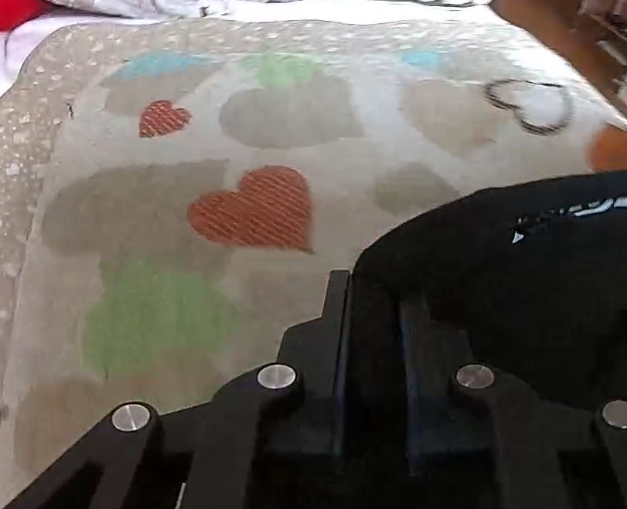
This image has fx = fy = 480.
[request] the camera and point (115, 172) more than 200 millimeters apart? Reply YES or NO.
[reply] YES
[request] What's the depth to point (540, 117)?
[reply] 436 millimeters
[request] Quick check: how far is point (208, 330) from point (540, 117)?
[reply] 382 millimeters
